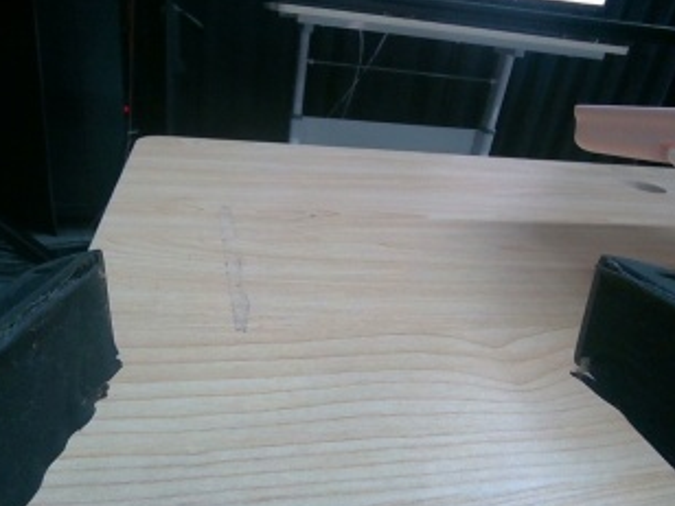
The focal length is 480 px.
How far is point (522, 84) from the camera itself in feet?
4.815

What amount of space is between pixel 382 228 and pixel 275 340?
15.2 cm

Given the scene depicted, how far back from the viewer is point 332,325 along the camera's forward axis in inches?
9.10

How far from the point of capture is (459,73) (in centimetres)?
140.3

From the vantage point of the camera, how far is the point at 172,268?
0.836ft

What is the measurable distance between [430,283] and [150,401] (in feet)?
0.558

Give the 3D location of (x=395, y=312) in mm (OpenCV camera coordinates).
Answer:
(29, 31, 250)

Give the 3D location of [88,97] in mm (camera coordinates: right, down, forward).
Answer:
(-619, -387, 1134)

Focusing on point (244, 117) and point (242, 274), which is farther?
point (244, 117)

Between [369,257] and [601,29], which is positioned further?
[601,29]

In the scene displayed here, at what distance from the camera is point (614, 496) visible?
0.169 meters

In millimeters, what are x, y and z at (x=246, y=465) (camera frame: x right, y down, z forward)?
(-30, 70, 154)

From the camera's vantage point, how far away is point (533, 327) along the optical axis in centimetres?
25.7

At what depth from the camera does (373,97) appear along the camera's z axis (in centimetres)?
138.5

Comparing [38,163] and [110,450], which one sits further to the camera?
[38,163]

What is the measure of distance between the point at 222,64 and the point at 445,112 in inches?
26.34

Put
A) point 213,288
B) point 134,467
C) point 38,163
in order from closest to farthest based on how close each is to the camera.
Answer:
point 134,467 < point 213,288 < point 38,163

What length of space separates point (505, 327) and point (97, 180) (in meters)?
1.244

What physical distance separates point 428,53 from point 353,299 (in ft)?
4.174

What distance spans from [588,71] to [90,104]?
1428mm

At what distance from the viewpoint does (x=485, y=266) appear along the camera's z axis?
12.34 inches

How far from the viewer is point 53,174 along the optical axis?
1183mm

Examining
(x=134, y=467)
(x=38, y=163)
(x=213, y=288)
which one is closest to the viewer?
(x=134, y=467)
